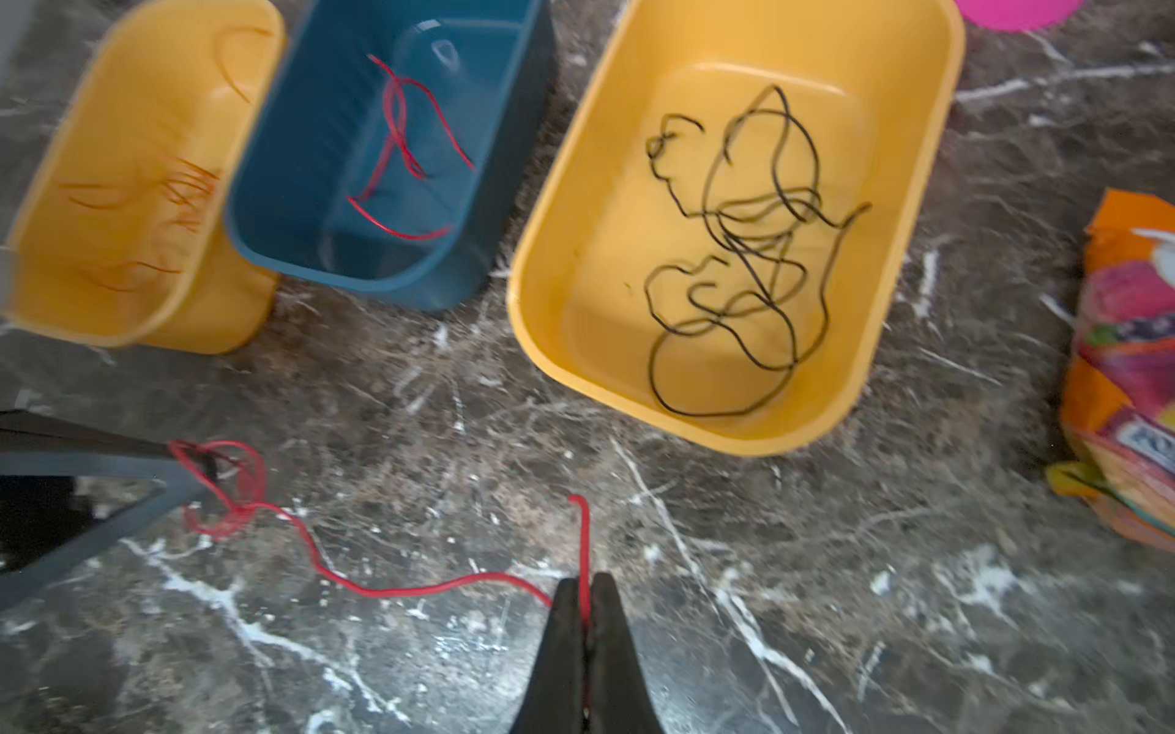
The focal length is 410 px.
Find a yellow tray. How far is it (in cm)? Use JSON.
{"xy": [863, 62], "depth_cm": 22.8}
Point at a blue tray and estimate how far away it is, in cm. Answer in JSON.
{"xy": [471, 47], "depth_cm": 32.2}
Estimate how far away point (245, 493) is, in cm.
27.9
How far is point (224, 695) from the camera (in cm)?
25.2
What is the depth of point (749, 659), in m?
0.207
